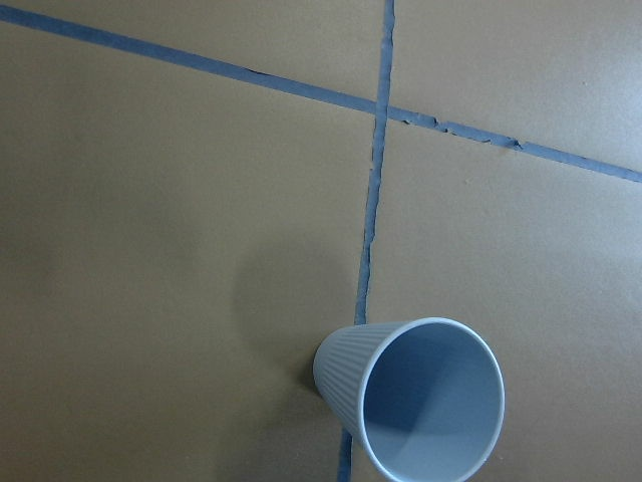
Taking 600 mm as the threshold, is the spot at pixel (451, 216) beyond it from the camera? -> No.
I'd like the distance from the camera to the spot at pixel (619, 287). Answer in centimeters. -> 42.1 cm.
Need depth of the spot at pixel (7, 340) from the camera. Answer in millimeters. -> 263 mm.
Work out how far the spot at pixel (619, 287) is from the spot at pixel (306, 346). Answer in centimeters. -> 29.9 cm.
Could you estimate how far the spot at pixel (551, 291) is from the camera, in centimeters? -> 39.5 cm.
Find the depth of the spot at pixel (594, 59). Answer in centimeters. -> 43.4 cm.
